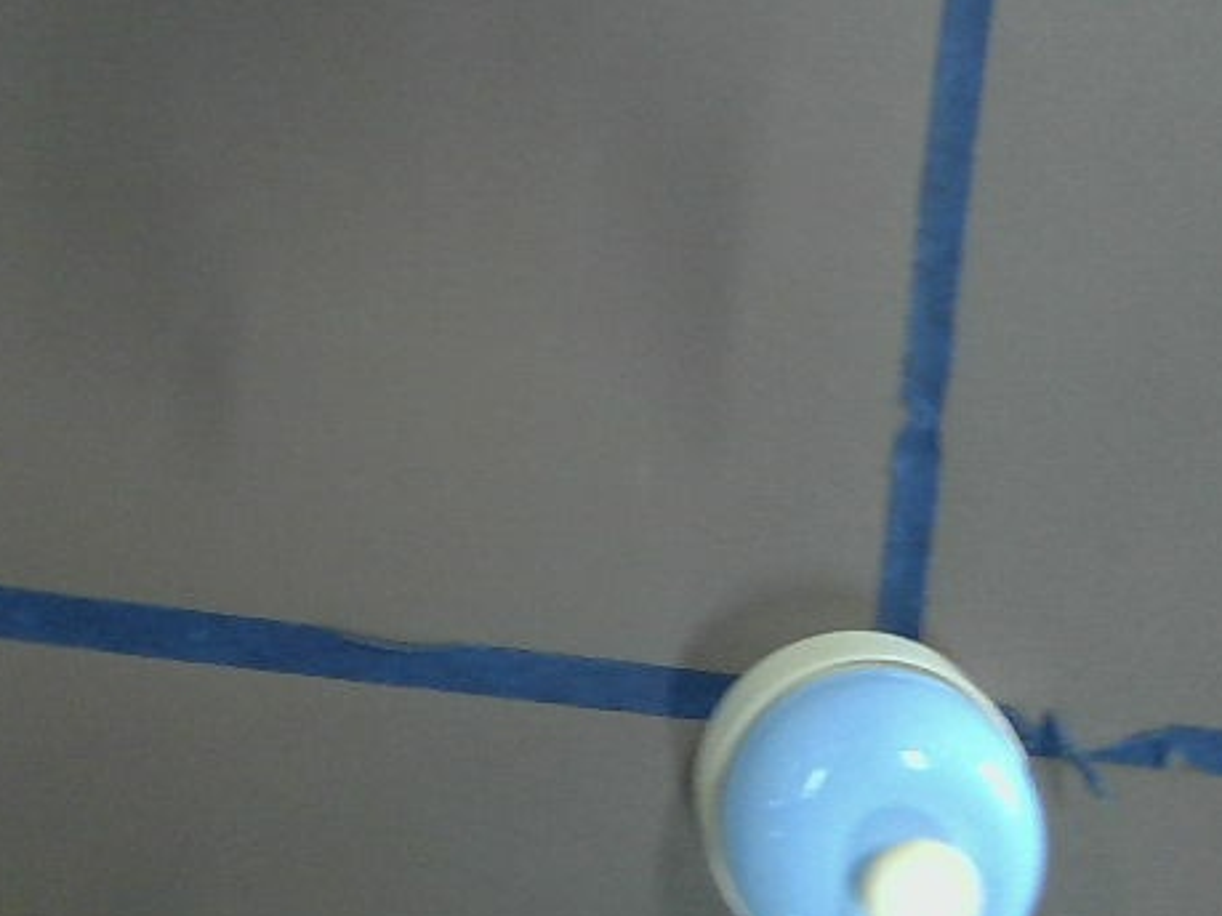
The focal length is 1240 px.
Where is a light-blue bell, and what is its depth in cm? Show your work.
Position in the image: (861, 781)
Endpoints: (696, 792), (1034, 792)
Span in the image = 1034 − 696 = 338 px
Actual span ≈ 6.2 cm
Depth = focal length × actual span ÷ span in the image = 1240 × 6.2 ÷ 338 = 22.7 cm
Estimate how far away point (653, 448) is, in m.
0.243
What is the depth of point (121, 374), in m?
0.233
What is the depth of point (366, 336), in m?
0.237
